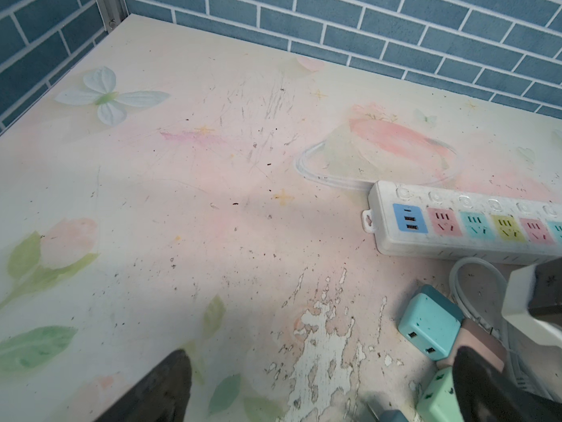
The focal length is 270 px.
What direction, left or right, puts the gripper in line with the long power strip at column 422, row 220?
right
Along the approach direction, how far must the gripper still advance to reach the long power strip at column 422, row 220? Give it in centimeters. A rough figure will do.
19 cm
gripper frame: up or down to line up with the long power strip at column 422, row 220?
down
